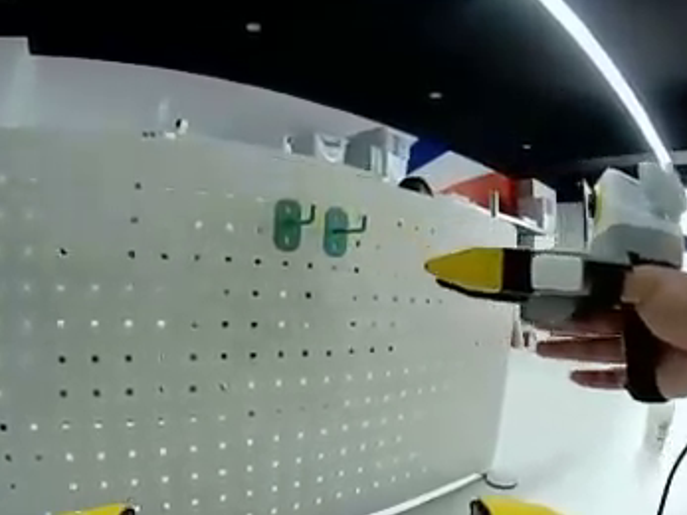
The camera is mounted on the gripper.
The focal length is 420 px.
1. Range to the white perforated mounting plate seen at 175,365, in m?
approx. 0.294 m
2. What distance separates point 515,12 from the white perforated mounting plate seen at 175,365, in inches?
approx. 117.2 in
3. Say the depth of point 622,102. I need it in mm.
approx. 2572 mm
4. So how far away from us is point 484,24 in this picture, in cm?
approx. 247.0 cm
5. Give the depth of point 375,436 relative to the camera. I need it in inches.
approx. 16.2 in
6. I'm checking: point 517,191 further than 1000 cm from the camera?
nope
